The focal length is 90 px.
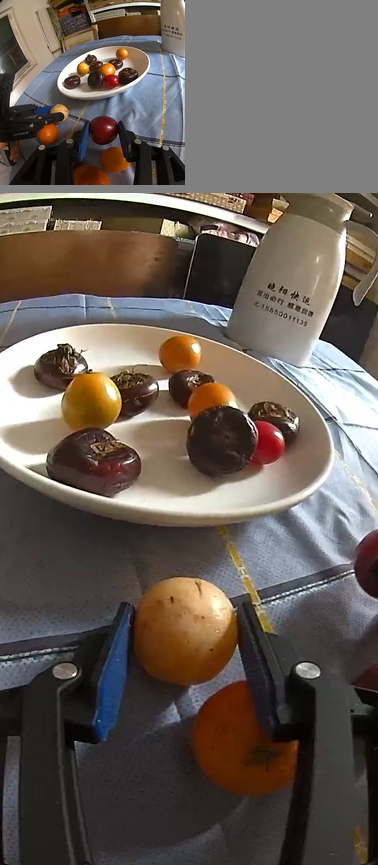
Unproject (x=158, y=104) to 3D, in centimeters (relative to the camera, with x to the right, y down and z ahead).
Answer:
(12.0, 2.0, 14.0)

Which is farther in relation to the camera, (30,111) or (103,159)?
(30,111)

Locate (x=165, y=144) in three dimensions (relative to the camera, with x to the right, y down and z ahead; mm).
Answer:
(103, 74, 90)

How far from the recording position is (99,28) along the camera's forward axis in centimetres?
102.0

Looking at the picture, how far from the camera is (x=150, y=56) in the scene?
0.263 meters

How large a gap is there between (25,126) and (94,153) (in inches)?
4.47

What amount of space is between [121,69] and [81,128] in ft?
0.587

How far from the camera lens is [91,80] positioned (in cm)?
20.1

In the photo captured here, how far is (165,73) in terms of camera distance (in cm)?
18.6

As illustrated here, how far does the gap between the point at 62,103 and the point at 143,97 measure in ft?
0.633

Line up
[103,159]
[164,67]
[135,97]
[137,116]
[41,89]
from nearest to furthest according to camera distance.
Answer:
1. [103,159]
2. [137,116]
3. [135,97]
4. [164,67]
5. [41,89]

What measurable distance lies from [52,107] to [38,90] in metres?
0.222

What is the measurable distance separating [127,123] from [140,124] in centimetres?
2.1

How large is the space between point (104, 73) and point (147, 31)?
1.020 metres

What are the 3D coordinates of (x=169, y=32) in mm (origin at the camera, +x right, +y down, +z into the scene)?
(254, -220, 197)

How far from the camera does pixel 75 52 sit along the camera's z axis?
536 mm

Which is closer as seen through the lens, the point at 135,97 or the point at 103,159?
the point at 103,159

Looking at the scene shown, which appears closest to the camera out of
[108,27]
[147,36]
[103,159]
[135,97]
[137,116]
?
[103,159]

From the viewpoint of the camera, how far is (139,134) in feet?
0.392

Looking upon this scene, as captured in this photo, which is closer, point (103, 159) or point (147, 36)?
point (103, 159)

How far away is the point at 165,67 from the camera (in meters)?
0.202

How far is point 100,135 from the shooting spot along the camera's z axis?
0.325 ft

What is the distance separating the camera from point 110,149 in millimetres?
101
